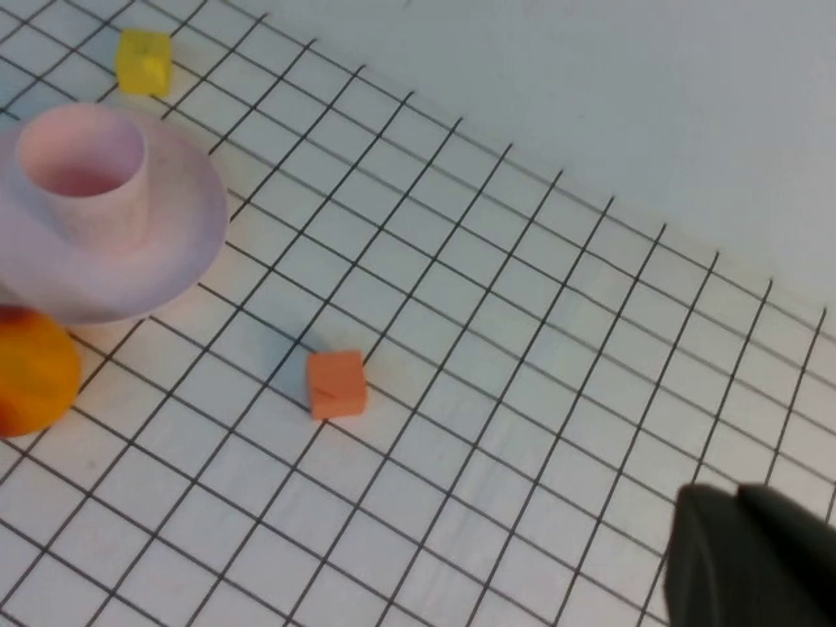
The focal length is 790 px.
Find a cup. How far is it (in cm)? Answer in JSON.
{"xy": [80, 169], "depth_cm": 55.7}
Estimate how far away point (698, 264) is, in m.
0.65
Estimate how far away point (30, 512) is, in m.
0.48
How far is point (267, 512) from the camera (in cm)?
50.7
